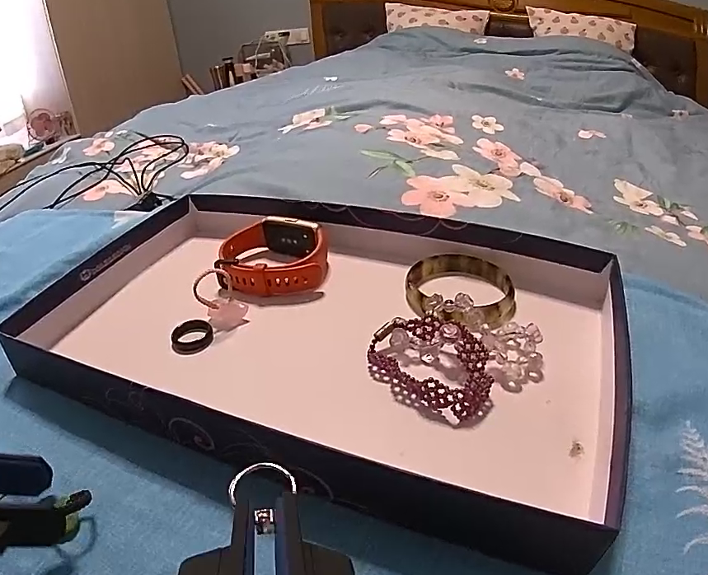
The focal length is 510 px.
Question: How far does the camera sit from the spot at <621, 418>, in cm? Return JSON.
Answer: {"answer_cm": 17}

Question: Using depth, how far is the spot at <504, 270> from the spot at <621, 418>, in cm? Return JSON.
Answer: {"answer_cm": 13}

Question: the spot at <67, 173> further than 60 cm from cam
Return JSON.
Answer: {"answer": true}

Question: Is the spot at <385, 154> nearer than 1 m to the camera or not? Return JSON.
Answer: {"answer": true}

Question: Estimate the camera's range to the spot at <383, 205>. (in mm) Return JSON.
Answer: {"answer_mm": 532}

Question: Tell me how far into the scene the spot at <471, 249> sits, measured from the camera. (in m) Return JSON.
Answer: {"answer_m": 0.30}

